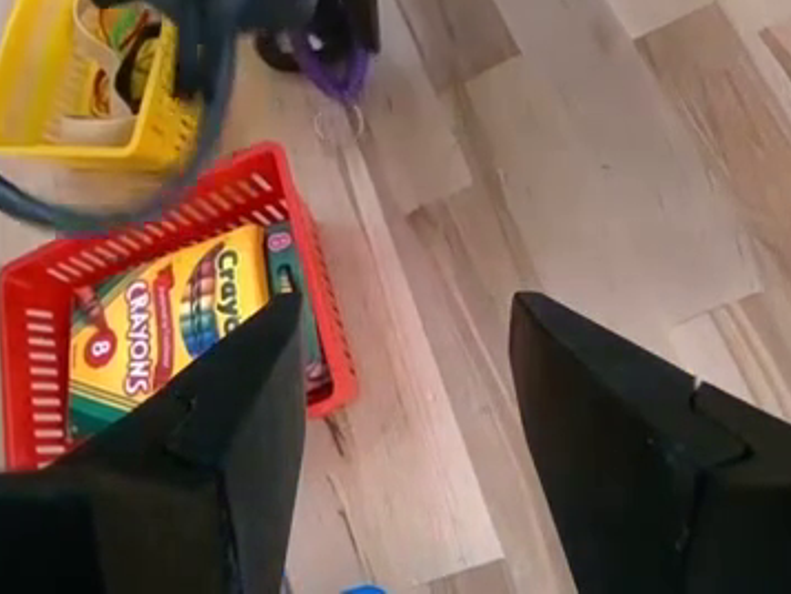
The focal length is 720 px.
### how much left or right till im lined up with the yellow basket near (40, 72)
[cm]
Left 18.9 cm.

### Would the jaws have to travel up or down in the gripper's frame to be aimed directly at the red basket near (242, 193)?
Down.

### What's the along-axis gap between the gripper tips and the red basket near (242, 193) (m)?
Approximately 0.201 m.

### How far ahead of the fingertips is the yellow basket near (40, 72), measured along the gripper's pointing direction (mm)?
Approximately 309 mm.

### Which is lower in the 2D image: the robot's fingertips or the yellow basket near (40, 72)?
The robot's fingertips.

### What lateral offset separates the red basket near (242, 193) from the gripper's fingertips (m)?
Left 0.061 m.

